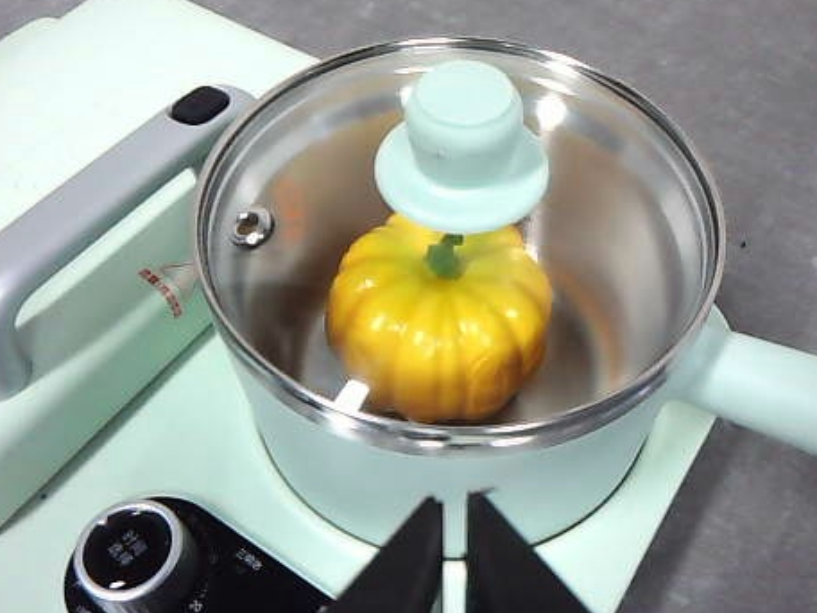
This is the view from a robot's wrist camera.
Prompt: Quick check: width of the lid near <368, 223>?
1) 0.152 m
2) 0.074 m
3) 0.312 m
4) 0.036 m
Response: 1

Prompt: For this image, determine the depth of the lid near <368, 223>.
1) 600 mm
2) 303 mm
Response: 2

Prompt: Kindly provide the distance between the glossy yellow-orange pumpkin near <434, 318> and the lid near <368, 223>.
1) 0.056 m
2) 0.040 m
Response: 1

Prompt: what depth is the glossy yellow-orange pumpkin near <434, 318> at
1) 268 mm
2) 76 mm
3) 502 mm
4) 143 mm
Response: 1

